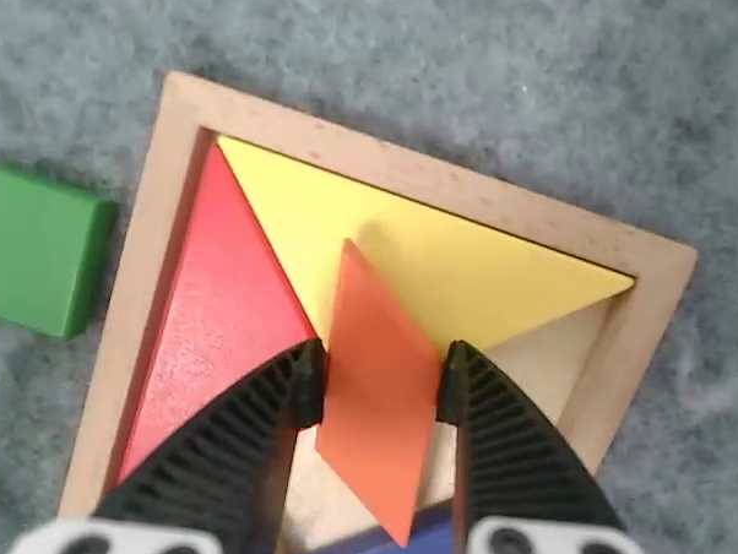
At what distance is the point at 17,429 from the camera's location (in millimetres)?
155

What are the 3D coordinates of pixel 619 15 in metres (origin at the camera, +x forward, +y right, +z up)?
(0.122, 0.056, 0.058)

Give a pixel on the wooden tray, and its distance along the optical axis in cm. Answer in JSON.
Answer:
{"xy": [459, 190], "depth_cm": 12.4}

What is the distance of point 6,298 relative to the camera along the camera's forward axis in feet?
0.451

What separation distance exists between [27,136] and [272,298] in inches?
2.99

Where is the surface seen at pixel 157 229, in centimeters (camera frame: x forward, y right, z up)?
(13.1, -5.0, 1.1)

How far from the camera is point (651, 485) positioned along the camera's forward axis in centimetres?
14.0

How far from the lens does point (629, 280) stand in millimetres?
123

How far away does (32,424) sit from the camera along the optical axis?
0.154 m

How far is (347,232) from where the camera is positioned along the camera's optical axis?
0.127 metres

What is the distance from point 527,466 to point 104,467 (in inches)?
4.28

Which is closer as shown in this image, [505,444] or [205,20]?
[505,444]

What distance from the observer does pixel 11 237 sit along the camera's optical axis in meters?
0.135

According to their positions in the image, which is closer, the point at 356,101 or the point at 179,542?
the point at 179,542

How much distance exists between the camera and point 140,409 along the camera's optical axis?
5.53 inches

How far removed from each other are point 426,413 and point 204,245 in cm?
6.4

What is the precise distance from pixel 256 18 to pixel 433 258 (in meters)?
0.070

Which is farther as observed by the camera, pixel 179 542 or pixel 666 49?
pixel 666 49
